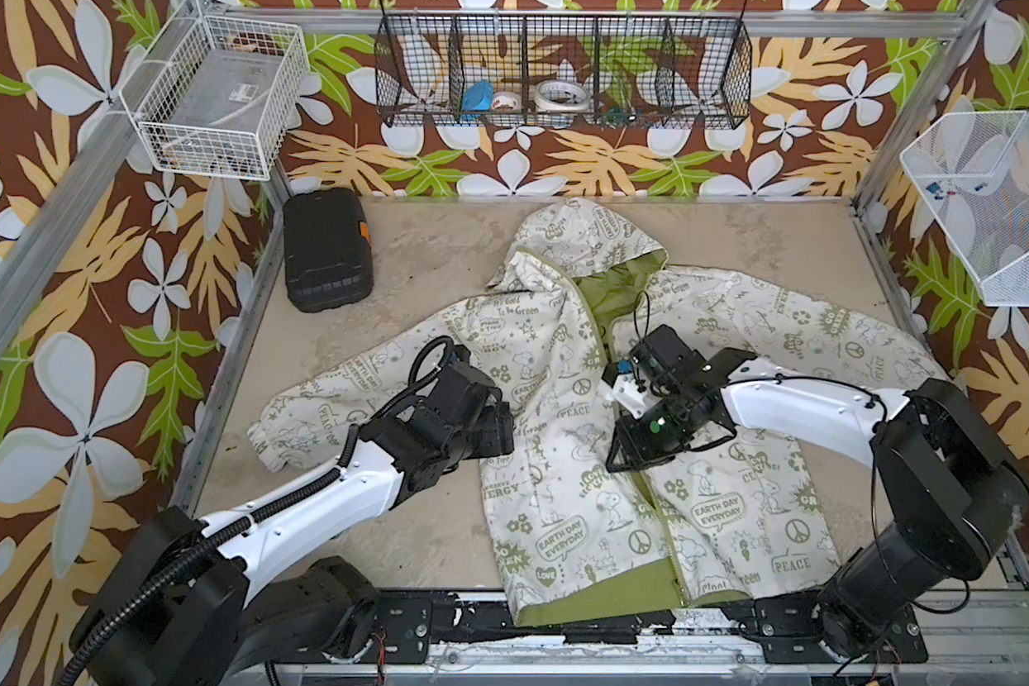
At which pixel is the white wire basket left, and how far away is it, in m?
(216, 92), 0.873 m
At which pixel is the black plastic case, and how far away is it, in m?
(326, 232), 1.106 m
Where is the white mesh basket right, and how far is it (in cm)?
(1005, 185), 89.2 cm
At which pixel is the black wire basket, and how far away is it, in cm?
(574, 60), 101.2 cm
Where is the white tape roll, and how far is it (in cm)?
(551, 95), 100.7 cm
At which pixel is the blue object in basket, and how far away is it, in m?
(478, 97), 0.952 m
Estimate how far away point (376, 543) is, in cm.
82.7
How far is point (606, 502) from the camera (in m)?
0.855
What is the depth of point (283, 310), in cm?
104.6
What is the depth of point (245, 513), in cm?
46.5
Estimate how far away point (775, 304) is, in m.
1.072
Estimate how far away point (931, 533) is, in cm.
47.1
